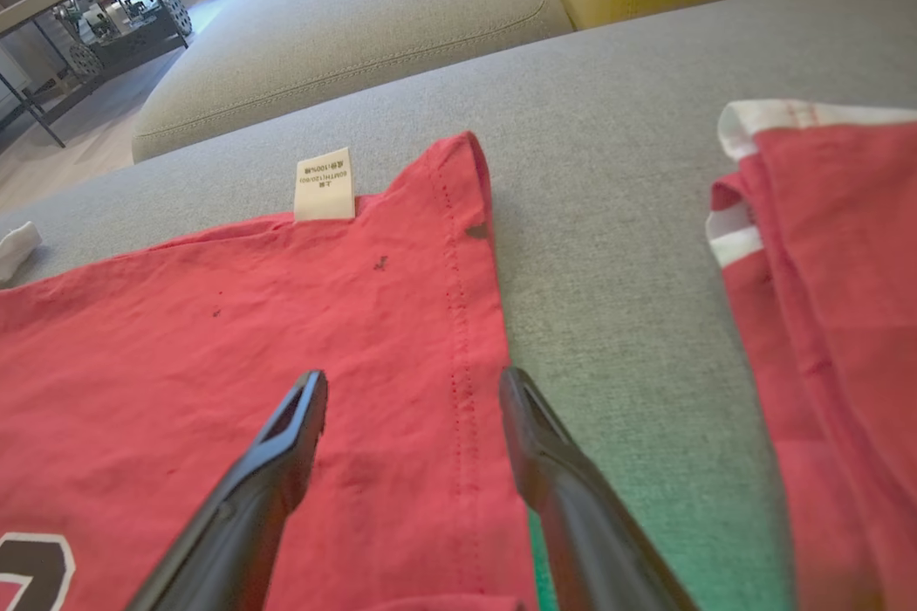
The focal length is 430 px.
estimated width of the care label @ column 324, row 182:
2.7 centimeters
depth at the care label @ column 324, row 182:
19.0 centimeters
